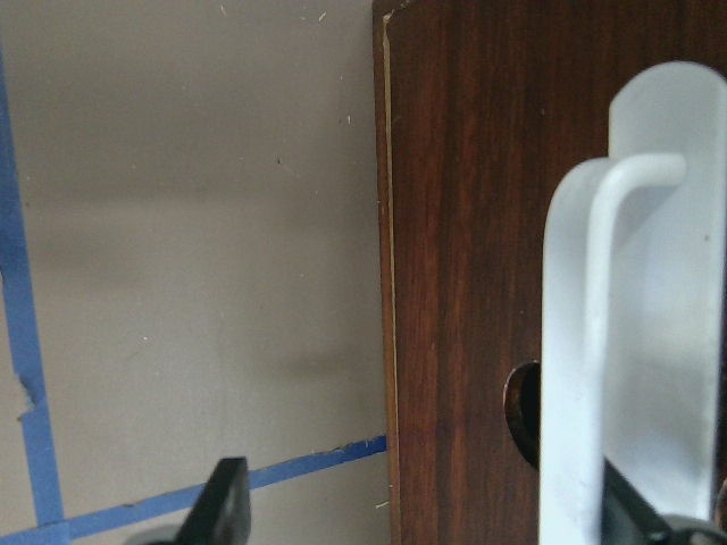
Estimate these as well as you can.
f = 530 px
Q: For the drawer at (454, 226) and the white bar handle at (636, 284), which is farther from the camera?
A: drawer
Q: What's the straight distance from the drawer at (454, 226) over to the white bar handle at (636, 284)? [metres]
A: 0.091
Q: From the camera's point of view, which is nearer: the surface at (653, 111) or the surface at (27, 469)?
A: surface at (653, 111)
